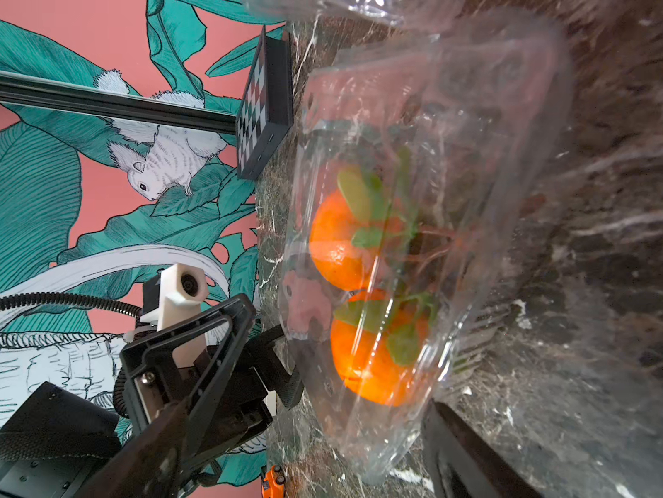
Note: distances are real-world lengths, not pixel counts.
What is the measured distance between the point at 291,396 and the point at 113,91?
2.148 feet

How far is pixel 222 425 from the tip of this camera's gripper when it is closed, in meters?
0.108

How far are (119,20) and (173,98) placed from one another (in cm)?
16.2

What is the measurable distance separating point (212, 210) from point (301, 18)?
1.293ft

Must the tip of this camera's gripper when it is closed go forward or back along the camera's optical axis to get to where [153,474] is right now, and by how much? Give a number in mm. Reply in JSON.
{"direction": "back", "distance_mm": 25}

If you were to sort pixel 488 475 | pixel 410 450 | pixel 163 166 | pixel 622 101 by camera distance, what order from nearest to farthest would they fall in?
pixel 488 475 < pixel 622 101 < pixel 410 450 < pixel 163 166

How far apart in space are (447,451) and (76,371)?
62.9cm

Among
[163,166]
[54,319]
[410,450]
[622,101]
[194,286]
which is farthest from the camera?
[163,166]

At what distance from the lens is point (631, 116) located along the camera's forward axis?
0.106m

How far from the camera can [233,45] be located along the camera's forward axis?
1.550 feet

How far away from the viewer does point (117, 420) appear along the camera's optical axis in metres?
0.193

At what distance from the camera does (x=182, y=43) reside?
457 mm

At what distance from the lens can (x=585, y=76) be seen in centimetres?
11.6

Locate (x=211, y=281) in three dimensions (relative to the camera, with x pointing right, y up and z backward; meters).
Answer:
(-0.265, -0.067, -0.584)

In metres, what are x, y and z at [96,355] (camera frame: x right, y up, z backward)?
(-0.434, -0.182, -0.465)

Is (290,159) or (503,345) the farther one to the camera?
(290,159)

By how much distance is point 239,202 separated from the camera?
645 mm

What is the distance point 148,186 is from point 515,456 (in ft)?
2.206

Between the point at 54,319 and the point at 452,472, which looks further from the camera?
the point at 54,319

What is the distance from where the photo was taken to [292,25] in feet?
1.290

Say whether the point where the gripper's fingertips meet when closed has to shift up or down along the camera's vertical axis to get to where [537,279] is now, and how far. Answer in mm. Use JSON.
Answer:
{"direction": "up", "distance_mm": 40}

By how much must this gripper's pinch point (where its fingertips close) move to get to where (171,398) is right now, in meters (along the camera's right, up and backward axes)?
(-0.074, -0.019, -0.041)

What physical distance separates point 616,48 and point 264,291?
0.513 m

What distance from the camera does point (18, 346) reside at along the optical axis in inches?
16.41

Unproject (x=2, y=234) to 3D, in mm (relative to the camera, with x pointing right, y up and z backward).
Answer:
(-584, 25, -435)

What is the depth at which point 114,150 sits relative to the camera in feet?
1.782

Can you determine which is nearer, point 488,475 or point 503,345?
point 488,475
